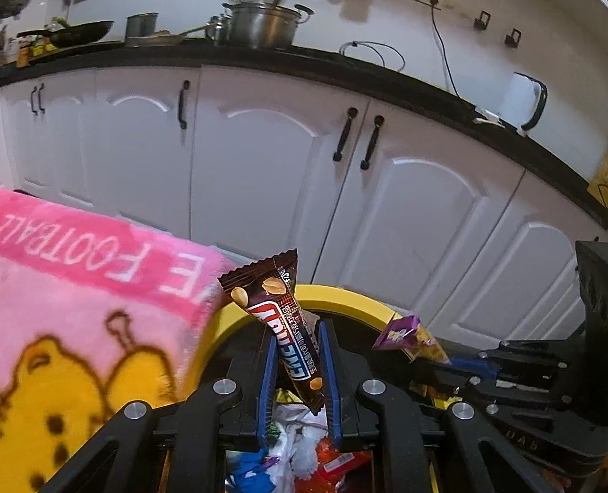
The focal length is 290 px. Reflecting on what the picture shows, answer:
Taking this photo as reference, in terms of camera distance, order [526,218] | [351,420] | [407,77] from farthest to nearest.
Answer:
[407,77] > [526,218] > [351,420]

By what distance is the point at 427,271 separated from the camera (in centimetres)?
72.8

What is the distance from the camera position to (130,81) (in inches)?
23.41

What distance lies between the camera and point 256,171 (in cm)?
68.5

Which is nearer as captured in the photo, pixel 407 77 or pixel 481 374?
pixel 481 374

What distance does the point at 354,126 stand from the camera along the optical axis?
573 millimetres

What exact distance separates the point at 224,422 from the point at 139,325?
0.155 m

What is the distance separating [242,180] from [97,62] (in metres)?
0.599

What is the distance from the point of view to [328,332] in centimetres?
10.6

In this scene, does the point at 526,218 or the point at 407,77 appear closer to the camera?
the point at 526,218

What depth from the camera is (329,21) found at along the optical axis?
857 millimetres

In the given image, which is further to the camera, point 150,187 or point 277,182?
point 150,187

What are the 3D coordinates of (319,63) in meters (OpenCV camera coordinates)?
(0.032, -0.367, 0.500)

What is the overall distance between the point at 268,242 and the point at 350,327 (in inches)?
19.84

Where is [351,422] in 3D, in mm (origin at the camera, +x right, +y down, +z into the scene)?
(13, 45, 64)

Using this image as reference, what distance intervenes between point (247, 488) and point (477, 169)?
0.722 m

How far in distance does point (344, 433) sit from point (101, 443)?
0.062 meters

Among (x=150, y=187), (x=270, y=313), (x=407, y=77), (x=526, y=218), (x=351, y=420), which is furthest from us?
(x=407, y=77)

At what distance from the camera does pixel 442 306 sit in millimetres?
782

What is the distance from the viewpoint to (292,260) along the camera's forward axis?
115mm

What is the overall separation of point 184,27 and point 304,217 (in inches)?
40.66

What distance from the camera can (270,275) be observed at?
11.1cm

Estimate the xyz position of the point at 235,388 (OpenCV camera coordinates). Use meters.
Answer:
(-0.020, 0.040, 0.074)
